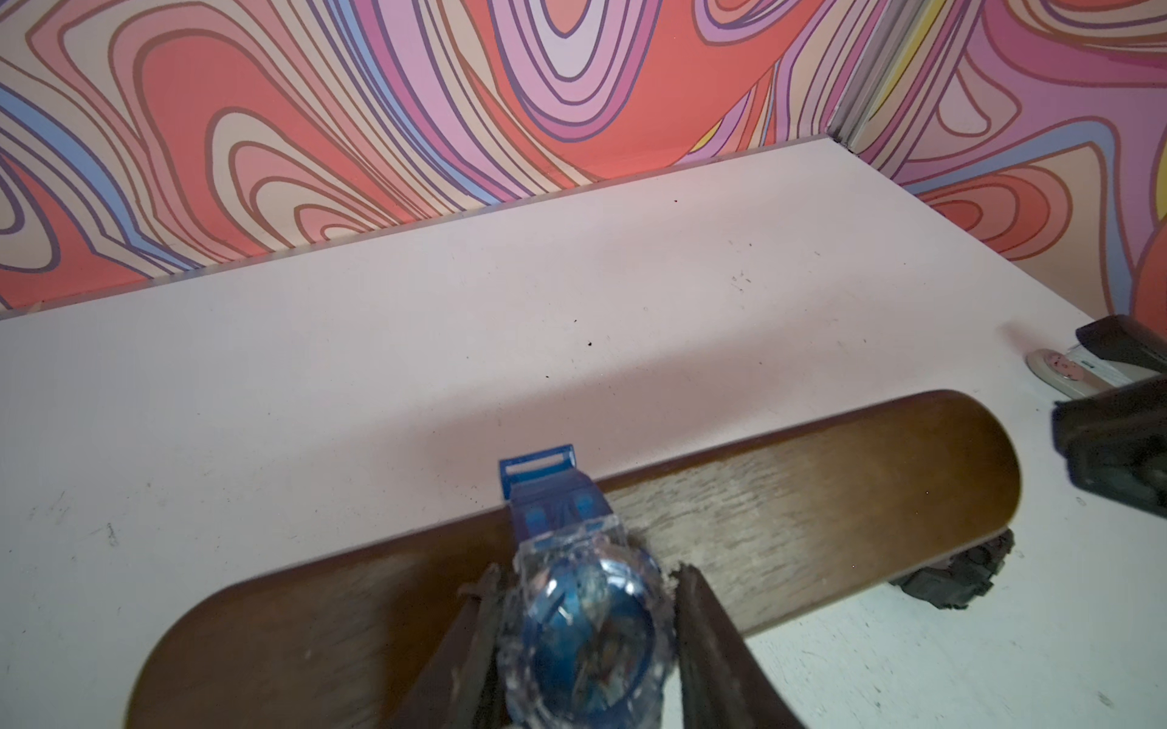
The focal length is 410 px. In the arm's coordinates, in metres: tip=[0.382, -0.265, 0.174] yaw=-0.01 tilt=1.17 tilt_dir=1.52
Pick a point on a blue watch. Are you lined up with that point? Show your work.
Blue watch: at (586, 636)
Going straight down, the gripper lands at: (586, 588)
Gap right in the picture ≈ -0.001 m
Gap up in the picture ≈ -0.011 m
Picture right, in the arm's axes = (cos(yaw), sin(yaw)) = (cos(-0.01), sin(-0.01)) = (1.000, -0.010)
Picture up, in the arm's axes = (-sin(yaw), cos(yaw)) = (0.010, 1.000)
Move = gap right × picture right + gap up × picture up = -0.001 × (1.000, -0.010) + (-0.011) × (0.010, 1.000) = (-0.001, -0.011) m
New position = tip + move = (0.382, -0.265) + (-0.001, -0.011) = (0.381, -0.276) m
Distance to move = √((-0.001)² + (-0.011)²) = 0.011 m
Lined up (within 0.02 m)? 0.011 < 0.02, so yes
